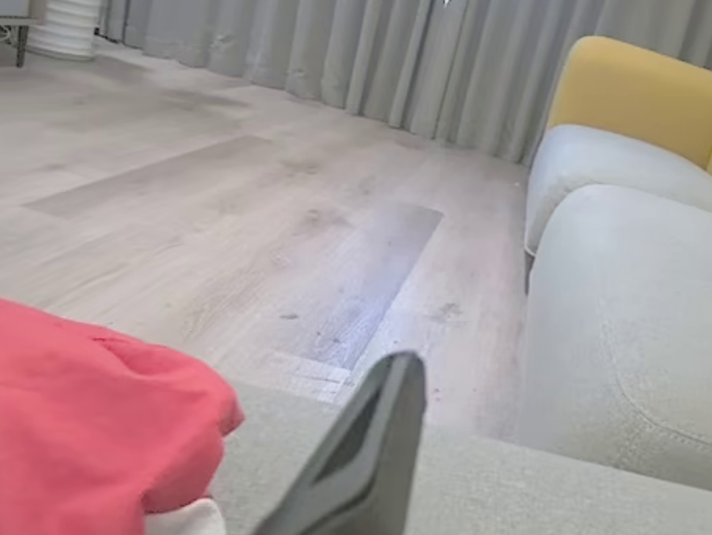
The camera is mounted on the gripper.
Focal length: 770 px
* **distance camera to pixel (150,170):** 2.10 meters
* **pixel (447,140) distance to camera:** 3.67 meters
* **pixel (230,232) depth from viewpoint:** 1.80 meters
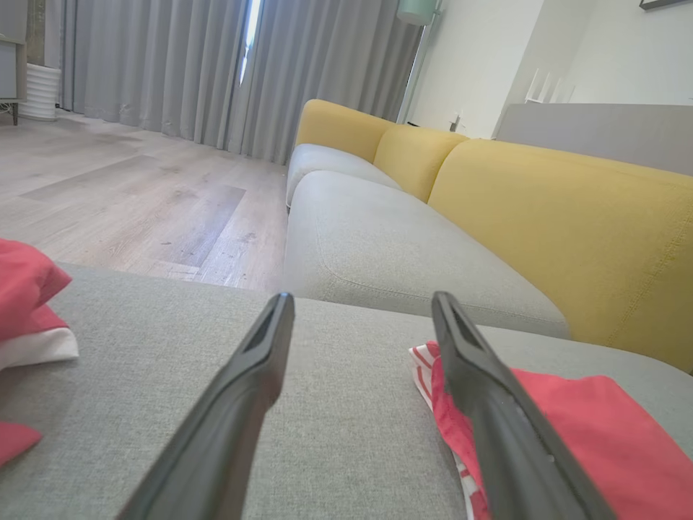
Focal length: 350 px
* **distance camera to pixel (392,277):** 0.62 meters
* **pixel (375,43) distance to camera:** 3.24 meters
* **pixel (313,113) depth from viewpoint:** 2.64 meters
